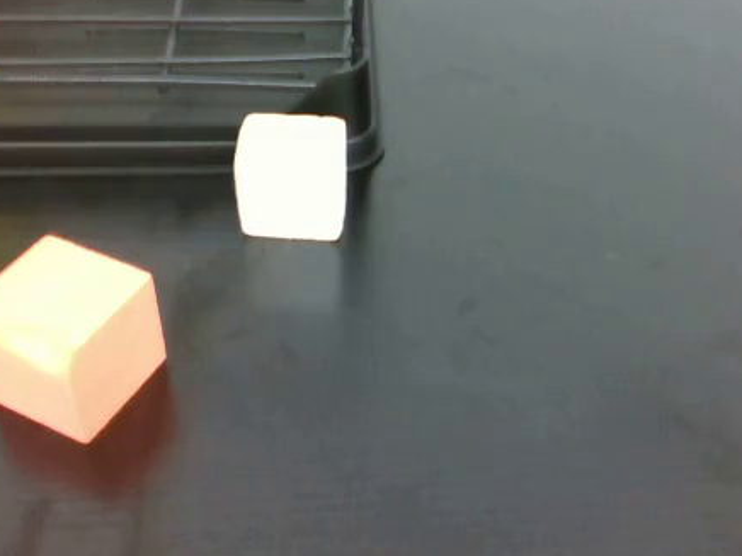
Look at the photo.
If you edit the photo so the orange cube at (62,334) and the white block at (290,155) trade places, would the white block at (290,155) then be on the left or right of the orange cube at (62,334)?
Left.
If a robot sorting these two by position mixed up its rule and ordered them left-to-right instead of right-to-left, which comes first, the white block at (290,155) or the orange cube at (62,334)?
The orange cube.
